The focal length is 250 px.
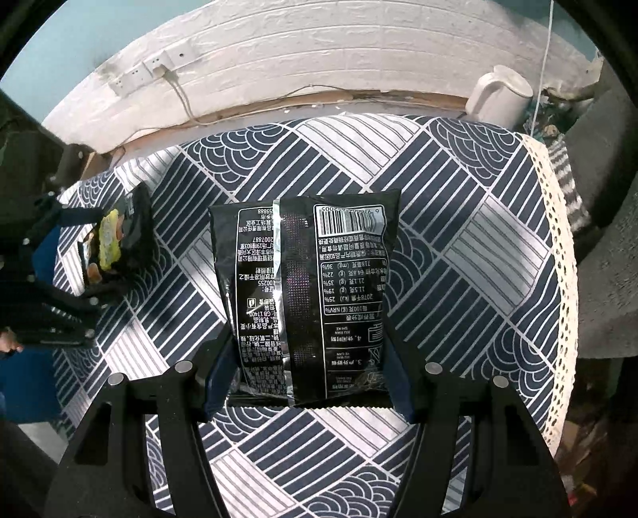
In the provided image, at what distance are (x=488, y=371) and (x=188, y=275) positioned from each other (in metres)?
0.245

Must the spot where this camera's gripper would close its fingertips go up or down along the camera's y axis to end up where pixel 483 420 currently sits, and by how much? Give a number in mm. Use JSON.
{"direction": "down", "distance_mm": 16}

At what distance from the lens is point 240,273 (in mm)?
98

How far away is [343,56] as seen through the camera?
0.482 metres

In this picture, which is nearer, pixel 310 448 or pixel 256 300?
pixel 256 300

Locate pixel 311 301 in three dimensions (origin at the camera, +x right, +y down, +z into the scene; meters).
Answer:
(0.001, 0.017, 0.095)

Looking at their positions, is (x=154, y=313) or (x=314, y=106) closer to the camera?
(x=154, y=313)

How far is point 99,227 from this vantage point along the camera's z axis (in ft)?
0.568

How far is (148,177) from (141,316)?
0.440 feet

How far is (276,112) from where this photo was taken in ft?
2.188

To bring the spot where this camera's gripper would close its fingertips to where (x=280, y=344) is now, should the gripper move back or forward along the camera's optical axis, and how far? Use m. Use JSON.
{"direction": "back", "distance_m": 0.036}

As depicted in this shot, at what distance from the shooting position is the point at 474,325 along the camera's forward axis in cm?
14.0

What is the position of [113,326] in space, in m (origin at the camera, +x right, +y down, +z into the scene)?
(-0.199, 0.070, 0.185)

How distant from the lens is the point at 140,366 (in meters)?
0.174

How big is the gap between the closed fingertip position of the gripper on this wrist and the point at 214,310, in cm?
8.9

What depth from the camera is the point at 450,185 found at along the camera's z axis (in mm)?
160

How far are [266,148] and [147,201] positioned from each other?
0.406ft

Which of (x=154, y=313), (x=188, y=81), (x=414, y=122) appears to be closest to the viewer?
(x=414, y=122)

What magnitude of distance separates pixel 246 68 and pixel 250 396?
0.739 metres

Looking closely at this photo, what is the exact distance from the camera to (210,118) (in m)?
0.694

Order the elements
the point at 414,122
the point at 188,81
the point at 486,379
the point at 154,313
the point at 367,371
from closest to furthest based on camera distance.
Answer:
1. the point at 367,371
2. the point at 486,379
3. the point at 414,122
4. the point at 154,313
5. the point at 188,81

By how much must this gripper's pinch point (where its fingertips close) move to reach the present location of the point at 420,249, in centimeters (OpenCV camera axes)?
(7.7, -4.3, 3.1)

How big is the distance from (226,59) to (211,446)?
30.83 inches

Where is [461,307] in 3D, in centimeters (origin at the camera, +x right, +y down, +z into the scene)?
(10.7, 3.5, 14.6)

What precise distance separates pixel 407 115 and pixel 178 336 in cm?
26.4

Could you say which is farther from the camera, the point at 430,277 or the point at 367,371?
the point at 430,277

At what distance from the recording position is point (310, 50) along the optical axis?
1.529ft
